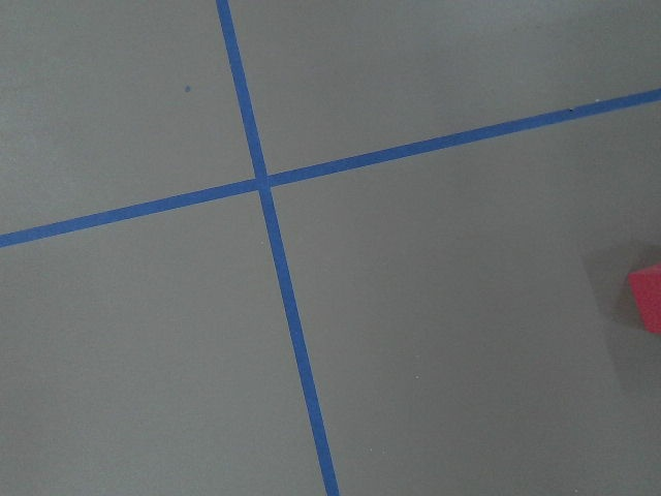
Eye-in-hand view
(1) Depth to the spot at (130, 72), please.
1) 39.9 centimetres
2) 86.0 centimetres
Solution: 1)
(2) Say the depth of the spot at (33, 408).
1) 85.6 centimetres
2) 57.1 centimetres
3) 38.1 centimetres
Solution: 3)
(3) Distance of the spot at (230, 297) from the lens?
1) 130.0 centimetres
2) 71.3 centimetres
3) 237.2 centimetres
4) 39.1 centimetres
Solution: 4)
(4) Report the depth value at the spot at (97, 425).
1) 16.9 centimetres
2) 11.3 centimetres
3) 38.2 centimetres
4) 25.4 centimetres
Solution: 3)
(5) Tell me how far into the scene the spot at (469, 190) sits, measured from the camera.
1) 87.4 centimetres
2) 40.1 centimetres
Solution: 2)
(6) In this picture, how far from the camera is the spot at (437, 42)?
1) 63.0 centimetres
2) 26.4 centimetres
3) 40.8 centimetres
Solution: 3)
